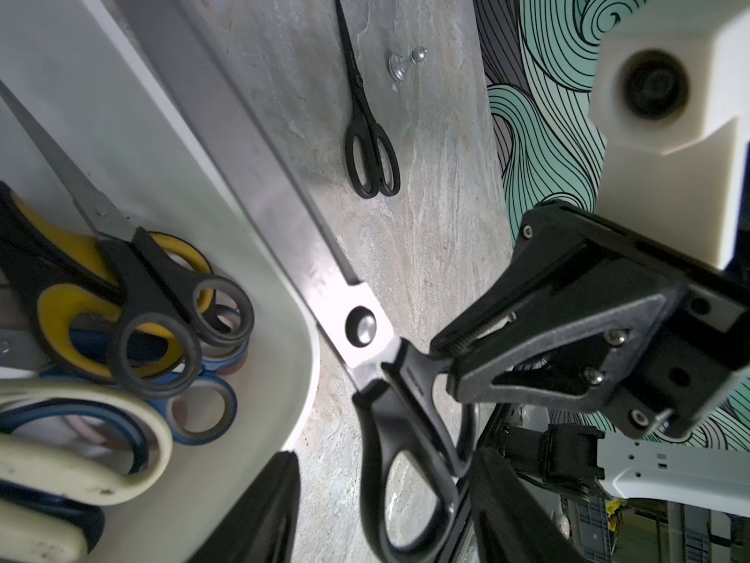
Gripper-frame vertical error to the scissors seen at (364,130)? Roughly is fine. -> Up 8 centimeters
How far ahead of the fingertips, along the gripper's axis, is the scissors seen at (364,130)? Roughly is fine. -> About 27 centimeters
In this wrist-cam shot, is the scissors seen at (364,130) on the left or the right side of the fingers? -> Left
